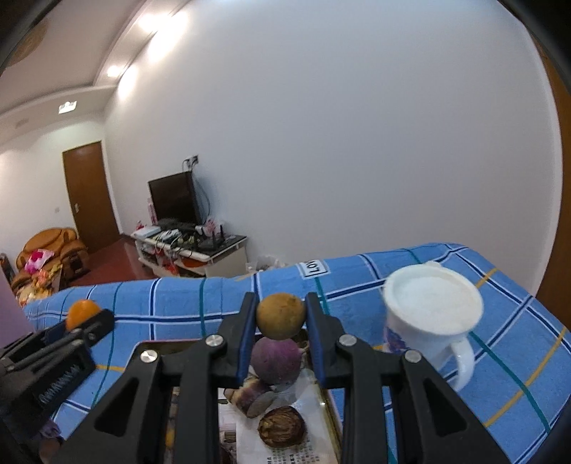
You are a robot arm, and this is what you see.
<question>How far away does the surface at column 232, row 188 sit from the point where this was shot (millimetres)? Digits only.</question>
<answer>1502</answer>
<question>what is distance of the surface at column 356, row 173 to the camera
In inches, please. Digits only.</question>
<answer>39.7</answer>
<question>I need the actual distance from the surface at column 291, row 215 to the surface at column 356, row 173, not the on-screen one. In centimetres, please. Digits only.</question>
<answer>48.2</answer>
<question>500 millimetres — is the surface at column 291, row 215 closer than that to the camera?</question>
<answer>no</answer>
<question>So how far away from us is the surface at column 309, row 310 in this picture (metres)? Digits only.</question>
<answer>0.104</answer>
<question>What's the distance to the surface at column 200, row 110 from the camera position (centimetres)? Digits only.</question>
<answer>139.4</answer>
